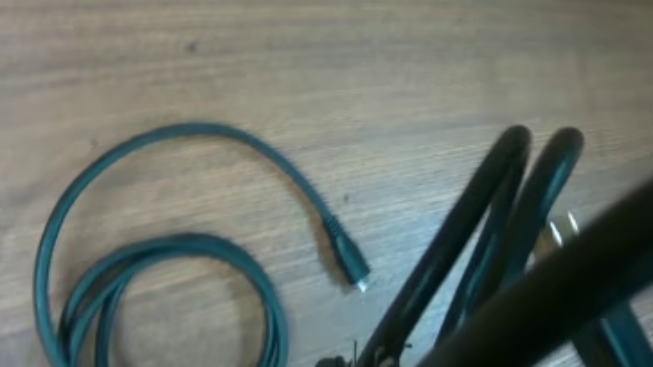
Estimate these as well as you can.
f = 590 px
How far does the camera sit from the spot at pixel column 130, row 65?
29.6 cm
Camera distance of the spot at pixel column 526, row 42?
43.7 cm
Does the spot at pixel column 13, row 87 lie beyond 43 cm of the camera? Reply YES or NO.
NO
